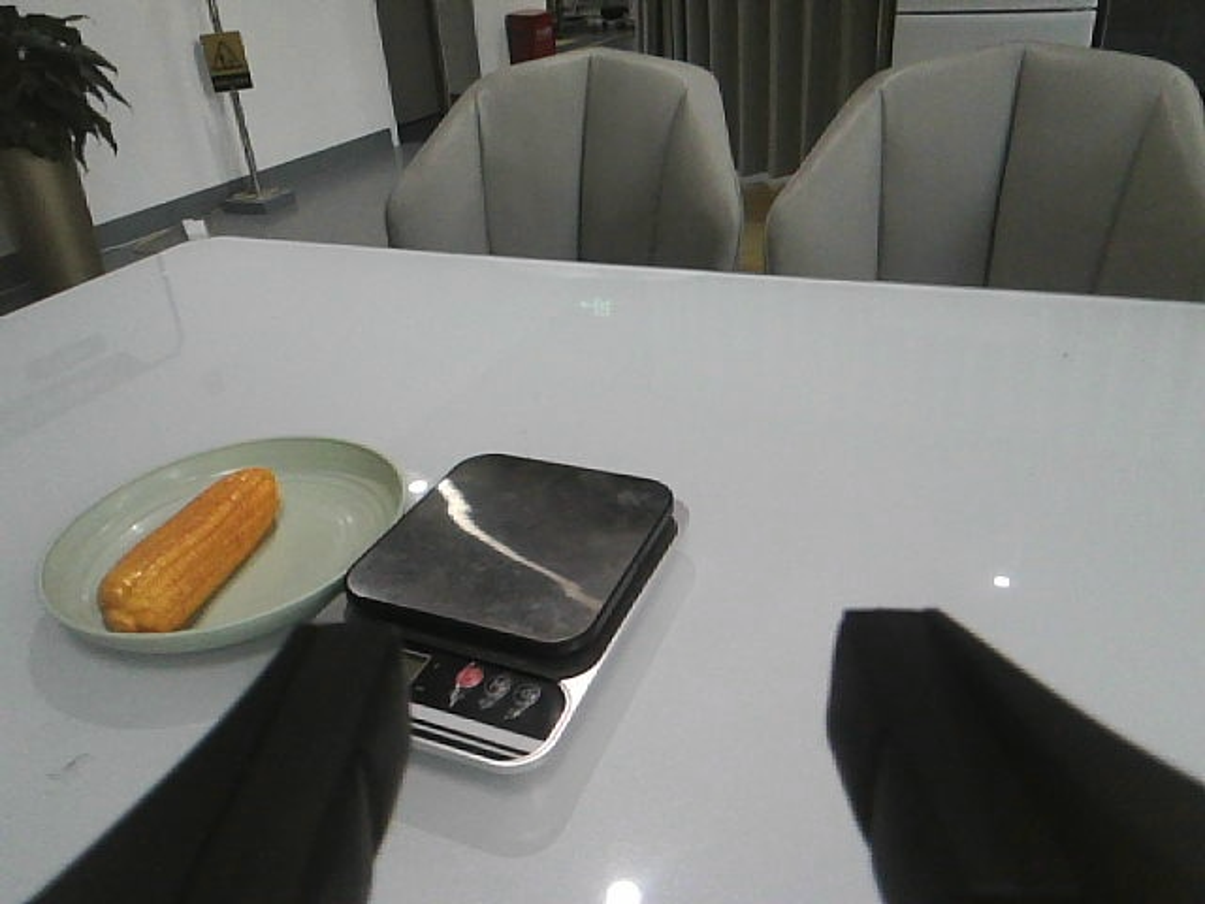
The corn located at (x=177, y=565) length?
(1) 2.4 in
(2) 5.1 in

2

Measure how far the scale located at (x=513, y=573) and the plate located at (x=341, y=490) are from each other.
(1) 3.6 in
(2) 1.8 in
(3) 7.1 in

3

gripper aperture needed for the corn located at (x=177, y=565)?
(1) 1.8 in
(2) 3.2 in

1

